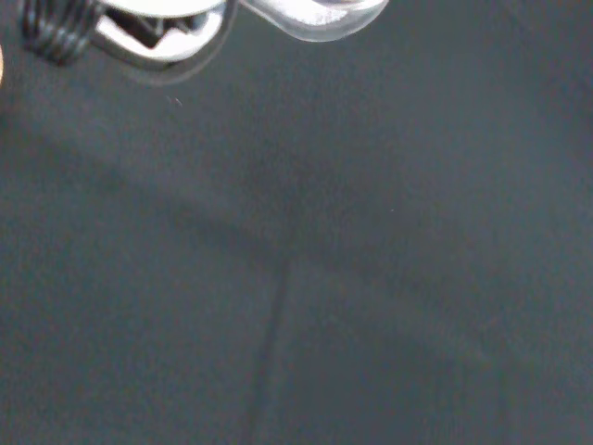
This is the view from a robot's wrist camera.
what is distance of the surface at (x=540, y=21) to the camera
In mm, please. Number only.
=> 733
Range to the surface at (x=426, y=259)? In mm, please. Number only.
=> 452
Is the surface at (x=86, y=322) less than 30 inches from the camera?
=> Yes.
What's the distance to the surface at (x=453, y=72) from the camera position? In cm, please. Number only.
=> 56.4
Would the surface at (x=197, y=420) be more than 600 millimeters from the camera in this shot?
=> No.
